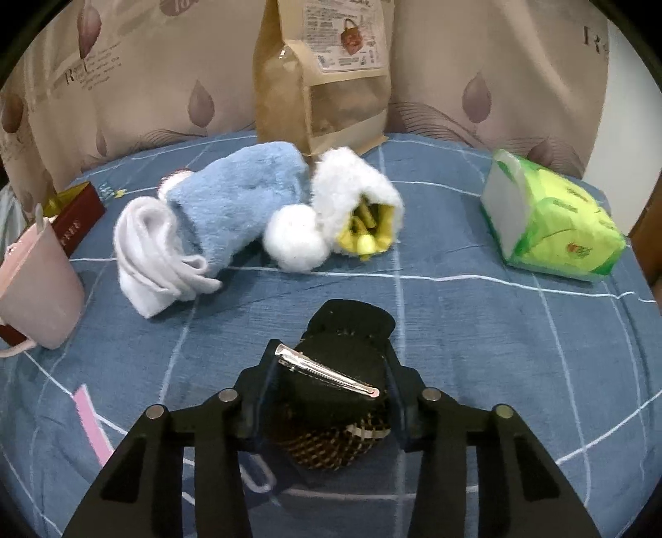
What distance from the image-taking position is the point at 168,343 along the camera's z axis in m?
0.128

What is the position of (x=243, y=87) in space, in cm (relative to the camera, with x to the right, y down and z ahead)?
(-13.5, -30.3, 29.7)

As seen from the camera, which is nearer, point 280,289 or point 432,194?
point 280,289

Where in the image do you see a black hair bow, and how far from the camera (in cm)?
(344, 331), 11.6 cm

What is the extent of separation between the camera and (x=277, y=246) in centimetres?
14.1

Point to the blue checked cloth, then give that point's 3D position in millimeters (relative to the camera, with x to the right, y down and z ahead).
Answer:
(476, 331), at (87, 30, 132)

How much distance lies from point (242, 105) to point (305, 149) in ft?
0.757

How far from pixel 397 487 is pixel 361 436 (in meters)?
0.035

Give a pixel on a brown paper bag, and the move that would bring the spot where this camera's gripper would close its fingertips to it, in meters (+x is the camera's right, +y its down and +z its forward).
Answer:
[323, 83], offset (-0.007, -0.205, 0.040)

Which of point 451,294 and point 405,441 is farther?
point 451,294

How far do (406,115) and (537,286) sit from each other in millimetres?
309

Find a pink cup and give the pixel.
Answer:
(37, 290)

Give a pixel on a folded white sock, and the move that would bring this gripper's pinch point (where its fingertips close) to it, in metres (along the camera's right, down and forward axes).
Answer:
[153, 247], offset (-0.082, -0.052, -0.034)

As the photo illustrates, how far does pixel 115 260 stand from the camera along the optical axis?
6.78 inches

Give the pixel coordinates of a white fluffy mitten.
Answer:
(352, 186)

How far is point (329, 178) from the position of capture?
0.140 metres

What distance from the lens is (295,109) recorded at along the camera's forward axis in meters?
0.182

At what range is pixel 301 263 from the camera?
0.146 metres

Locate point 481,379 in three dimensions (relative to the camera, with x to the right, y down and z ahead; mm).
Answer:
(82, 54, 114)

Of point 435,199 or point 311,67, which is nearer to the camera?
point 311,67

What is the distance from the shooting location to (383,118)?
28.4cm

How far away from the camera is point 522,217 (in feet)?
0.447

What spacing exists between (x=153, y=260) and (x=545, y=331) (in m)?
0.238
